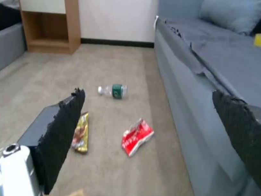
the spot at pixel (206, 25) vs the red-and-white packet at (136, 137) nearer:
the red-and-white packet at (136, 137)
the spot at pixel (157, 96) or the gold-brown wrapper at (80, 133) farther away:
the spot at pixel (157, 96)
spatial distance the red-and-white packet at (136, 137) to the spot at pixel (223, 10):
91.9 cm
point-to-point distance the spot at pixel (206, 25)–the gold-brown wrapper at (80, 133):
94.6 cm
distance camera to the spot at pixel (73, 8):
152.8 cm
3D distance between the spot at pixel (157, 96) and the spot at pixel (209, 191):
61.4 cm
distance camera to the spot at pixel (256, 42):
73.0 cm
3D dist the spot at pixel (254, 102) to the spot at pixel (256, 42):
56.5 cm
